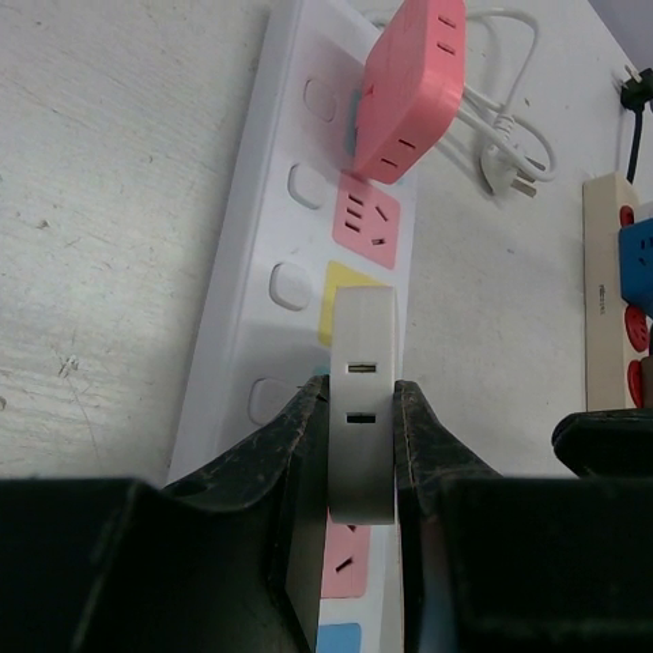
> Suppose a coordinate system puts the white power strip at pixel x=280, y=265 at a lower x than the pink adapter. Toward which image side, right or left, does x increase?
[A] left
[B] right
[B]
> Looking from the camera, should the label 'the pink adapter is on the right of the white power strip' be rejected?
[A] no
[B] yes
[A]
